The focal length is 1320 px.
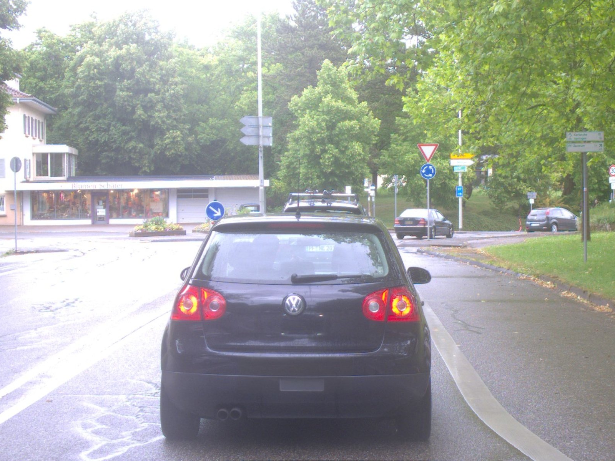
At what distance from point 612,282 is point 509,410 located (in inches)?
532

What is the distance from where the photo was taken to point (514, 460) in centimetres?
806

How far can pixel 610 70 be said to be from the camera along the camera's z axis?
34026mm

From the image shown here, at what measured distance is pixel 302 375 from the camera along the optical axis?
7.74 m

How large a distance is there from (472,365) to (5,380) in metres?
4.45

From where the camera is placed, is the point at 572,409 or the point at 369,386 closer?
the point at 369,386

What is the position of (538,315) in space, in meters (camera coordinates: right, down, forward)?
(3.35, 1.23, 19.10)

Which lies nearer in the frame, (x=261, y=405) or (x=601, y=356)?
(x=261, y=405)

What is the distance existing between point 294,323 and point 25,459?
73.6 inches

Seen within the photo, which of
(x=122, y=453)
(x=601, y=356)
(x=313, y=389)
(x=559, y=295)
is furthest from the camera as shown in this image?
(x=559, y=295)

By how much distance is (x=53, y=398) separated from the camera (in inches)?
418

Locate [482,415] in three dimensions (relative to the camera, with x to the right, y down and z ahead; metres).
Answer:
(1.31, 1.37, 9.87)

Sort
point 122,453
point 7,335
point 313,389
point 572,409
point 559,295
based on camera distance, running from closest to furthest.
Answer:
point 313,389, point 122,453, point 572,409, point 7,335, point 559,295

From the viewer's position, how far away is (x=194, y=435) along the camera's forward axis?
8.11 metres

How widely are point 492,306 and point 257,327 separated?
43.1 feet

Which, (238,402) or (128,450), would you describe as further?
(128,450)

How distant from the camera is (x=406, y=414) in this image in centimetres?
778

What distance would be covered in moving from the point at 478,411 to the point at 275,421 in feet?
8.62

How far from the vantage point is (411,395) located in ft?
25.6

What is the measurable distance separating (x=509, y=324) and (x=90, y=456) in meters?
10.6

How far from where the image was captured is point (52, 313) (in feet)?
63.1

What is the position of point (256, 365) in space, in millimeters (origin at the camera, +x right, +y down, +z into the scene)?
(-297, 784, 7716)

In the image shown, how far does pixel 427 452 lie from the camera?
26.5 feet
